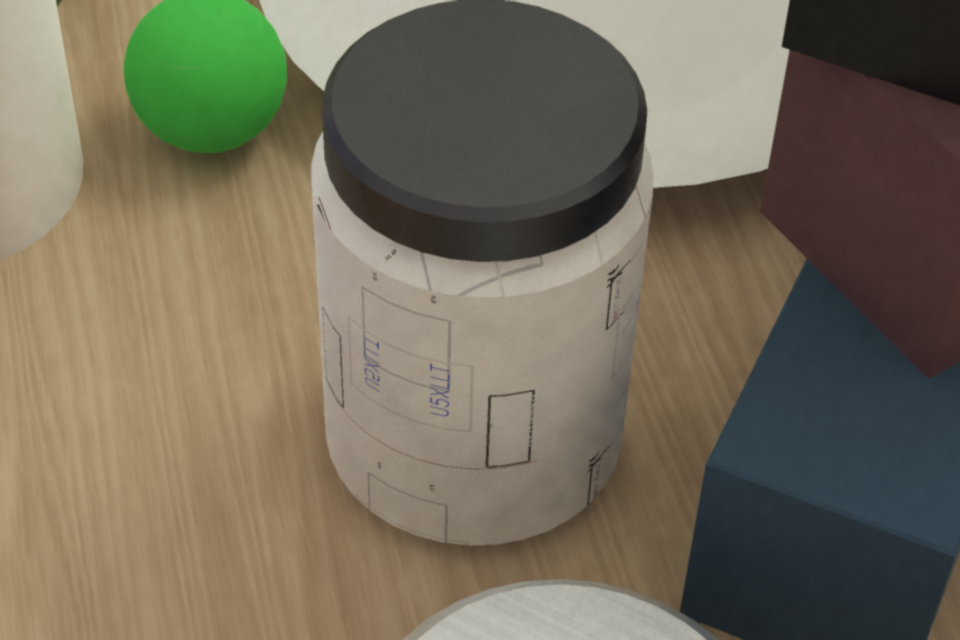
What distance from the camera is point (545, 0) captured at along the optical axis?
0.579m

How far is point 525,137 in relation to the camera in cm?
38.9

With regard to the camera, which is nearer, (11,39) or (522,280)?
(522,280)

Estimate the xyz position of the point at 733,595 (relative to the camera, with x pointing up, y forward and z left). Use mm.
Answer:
(-59, 431, -55)

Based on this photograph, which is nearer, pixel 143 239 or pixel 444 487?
pixel 444 487

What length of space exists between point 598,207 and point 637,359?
11.5 cm

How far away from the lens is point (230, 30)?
1.680ft

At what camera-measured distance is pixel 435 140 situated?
0.387 meters

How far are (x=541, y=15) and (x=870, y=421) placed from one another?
0.352ft

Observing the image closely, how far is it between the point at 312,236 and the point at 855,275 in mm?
155

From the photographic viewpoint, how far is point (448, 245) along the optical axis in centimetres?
38.2

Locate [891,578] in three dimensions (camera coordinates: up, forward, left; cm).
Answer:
(-5.2, 40.4, -8.3)

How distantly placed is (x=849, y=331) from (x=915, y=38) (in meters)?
0.072

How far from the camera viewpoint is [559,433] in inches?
16.82

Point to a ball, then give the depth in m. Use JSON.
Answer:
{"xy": [205, 73], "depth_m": 0.509}

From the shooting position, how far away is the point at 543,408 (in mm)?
418

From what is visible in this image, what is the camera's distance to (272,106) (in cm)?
52.4

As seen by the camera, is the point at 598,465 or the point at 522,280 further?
the point at 598,465
